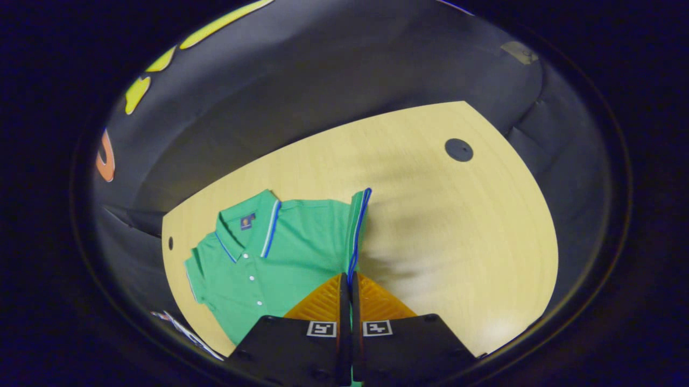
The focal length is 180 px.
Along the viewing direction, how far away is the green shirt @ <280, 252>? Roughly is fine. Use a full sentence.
The depth of the green shirt @ <280, 252> is 24 cm.
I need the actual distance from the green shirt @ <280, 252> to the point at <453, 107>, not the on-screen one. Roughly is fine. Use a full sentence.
The direct distance between the green shirt @ <280, 252> and the point at <453, 107> works out to 48 cm.
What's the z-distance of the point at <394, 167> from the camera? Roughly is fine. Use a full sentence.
In this image, the depth of the point at <394, 167> is roughly 26 cm.
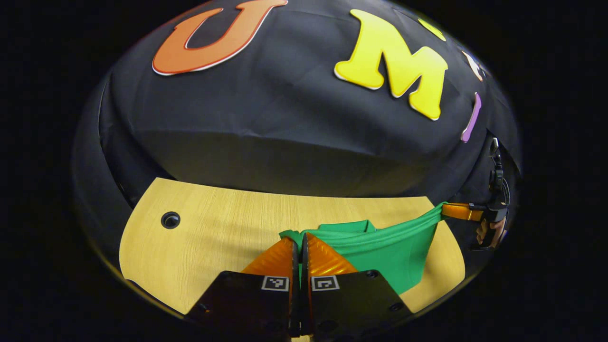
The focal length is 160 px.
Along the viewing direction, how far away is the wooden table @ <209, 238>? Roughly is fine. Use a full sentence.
The depth of the wooden table @ <209, 238> is 24 cm.
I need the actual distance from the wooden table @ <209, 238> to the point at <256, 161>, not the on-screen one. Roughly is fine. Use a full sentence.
The direct distance between the wooden table @ <209, 238> and the point at <256, 161> works out to 22 cm.
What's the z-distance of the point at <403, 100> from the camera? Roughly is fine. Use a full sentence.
In this image, the depth of the point at <403, 100> is roughly 25 cm.
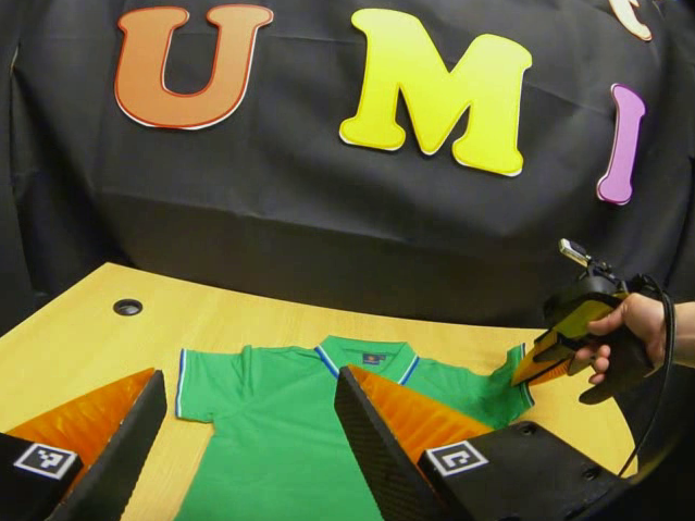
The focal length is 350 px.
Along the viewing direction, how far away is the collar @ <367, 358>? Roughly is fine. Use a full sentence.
The depth of the collar @ <367, 358> is 53 cm.
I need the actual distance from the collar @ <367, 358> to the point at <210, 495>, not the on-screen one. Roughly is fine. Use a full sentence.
The direct distance between the collar @ <367, 358> and the point at <210, 495> works out to 34 cm.
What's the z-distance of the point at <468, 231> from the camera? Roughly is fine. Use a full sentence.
In this image, the depth of the point at <468, 231> is roughly 61 cm.
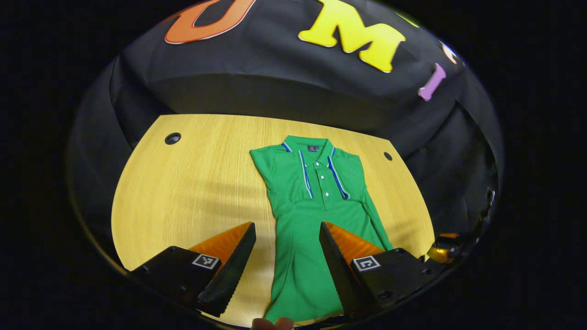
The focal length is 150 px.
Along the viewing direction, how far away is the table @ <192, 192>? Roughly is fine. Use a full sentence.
The depth of the table @ <192, 192> is 25 cm.
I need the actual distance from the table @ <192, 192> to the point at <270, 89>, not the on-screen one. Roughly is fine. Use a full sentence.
The direct distance between the table @ <192, 192> and the point at <270, 89> works out to 38 cm.
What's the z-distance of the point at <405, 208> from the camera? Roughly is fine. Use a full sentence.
In this image, the depth of the point at <405, 208> is roughly 37 cm.
